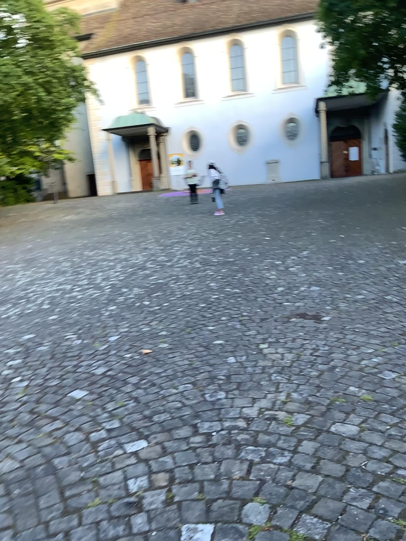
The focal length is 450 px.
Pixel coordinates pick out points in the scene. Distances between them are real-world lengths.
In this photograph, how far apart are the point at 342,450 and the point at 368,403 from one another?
437 millimetres

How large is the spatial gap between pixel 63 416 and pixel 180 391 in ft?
2.04

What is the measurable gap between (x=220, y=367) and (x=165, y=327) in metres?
1.10

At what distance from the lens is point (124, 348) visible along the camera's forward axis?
3.37 metres

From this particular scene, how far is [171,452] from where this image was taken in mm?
1889

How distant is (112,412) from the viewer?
232 centimetres

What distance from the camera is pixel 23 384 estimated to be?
9.27 feet

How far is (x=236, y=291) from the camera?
4.83 metres

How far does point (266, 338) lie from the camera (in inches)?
130

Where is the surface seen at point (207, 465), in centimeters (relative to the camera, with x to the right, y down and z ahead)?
(2, 79, 177)

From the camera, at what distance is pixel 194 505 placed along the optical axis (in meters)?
1.55

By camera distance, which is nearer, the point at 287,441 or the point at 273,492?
the point at 273,492

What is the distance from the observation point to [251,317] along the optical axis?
3887 millimetres

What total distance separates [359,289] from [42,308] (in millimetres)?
3333

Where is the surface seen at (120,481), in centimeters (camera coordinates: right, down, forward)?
(-31, 83, 172)

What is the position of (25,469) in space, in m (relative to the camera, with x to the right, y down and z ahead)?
(-0.74, 0.85, 1.88)

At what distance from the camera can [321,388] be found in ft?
7.77

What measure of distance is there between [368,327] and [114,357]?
6.01ft

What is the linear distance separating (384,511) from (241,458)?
557mm
